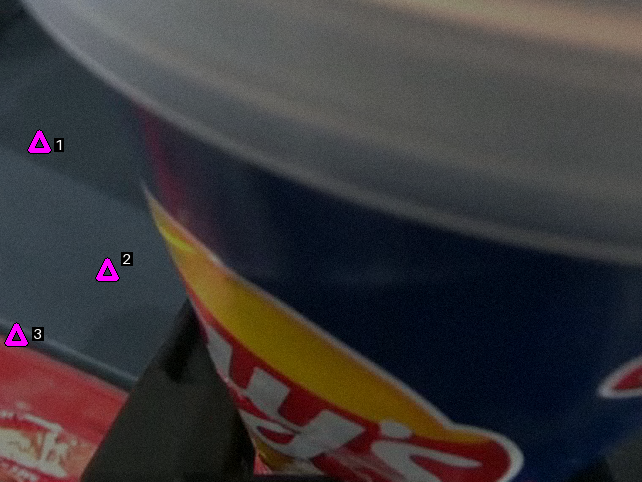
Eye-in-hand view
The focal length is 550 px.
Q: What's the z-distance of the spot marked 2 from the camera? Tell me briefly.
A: It's roughly 348 mm from the lens.
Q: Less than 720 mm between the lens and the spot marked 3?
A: yes
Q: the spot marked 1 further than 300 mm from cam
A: yes
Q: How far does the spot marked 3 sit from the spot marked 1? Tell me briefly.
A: I'd say 151 mm.
